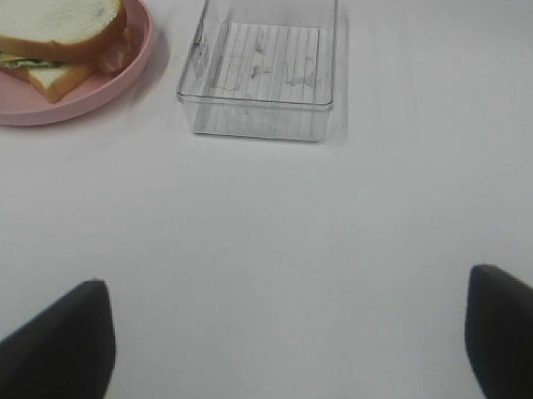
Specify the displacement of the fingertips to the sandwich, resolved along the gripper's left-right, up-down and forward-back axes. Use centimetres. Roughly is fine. Left by 20 centimeters, then up by 2 centimeters, then forward by 40 centimeters.
